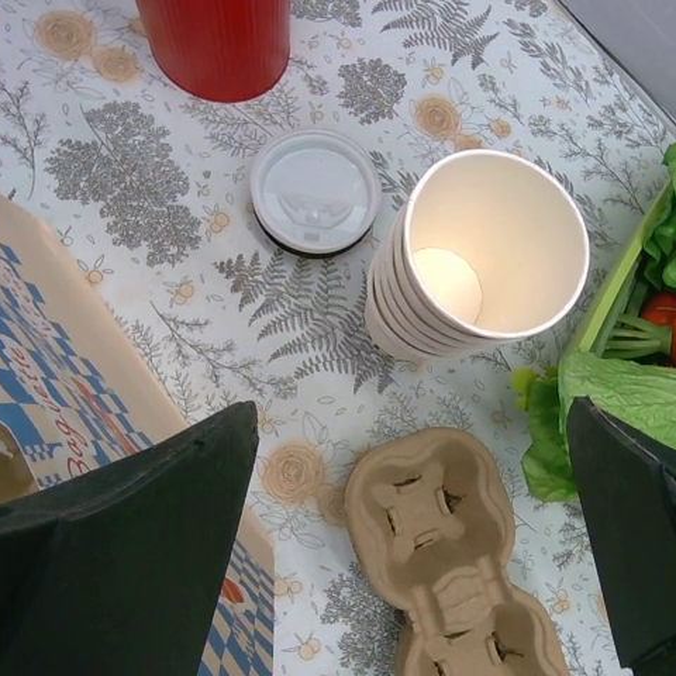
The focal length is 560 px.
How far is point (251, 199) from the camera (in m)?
0.422
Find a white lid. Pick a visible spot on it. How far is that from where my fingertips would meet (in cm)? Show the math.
Where the fingertips would meet: pixel (412, 415), depth ≈ 14.9 cm
White lid: pixel (314, 182), depth ≈ 40.4 cm
Forward = object depth - fingertip depth = 40.4 - 14.9 = 25.5 cm
Right of the fingertips ≈ -7.4 cm
Down from the fingertips ≈ -13.7 cm
Distance = √(forward² + right² + down²) = √(25.5² + (-7.4)² + (-13.7)²) = 29.9 cm
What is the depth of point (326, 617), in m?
0.387
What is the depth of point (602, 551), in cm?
12.2
